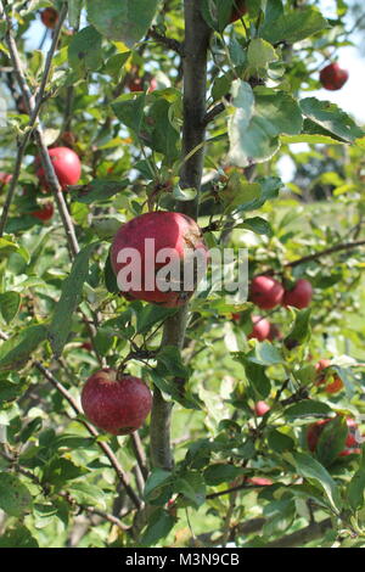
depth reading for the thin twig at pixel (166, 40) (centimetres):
84
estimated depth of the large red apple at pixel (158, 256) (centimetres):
78
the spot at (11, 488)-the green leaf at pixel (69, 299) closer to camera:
green leaf at pixel (69, 299)
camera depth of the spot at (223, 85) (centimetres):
83
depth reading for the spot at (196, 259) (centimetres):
80
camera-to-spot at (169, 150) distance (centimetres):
85
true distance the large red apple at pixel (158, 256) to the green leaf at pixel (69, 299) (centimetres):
9
